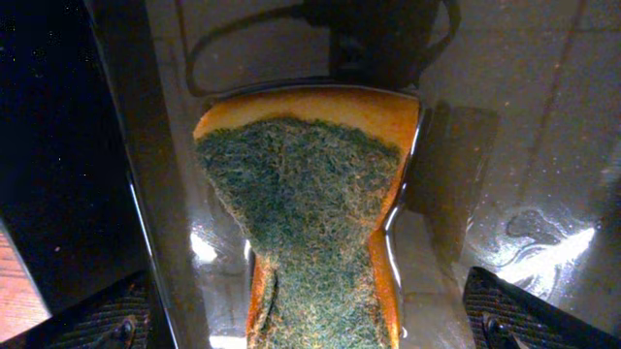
The picture puts the sponge located at (x=301, y=213) at a depth of 9 cm.
The picture puts the spot at pixel (x=88, y=178) at a depth of 10 cm.
The picture puts the spot at pixel (x=27, y=221) at a depth of 8 cm.
The picture puts the spot at pixel (x=361, y=114) at a depth of 8 cm.
The picture puts the spot at pixel (x=28, y=268) at a depth of 8 cm.
The picture puts the spot at pixel (x=85, y=326) at a depth of 7 cm.
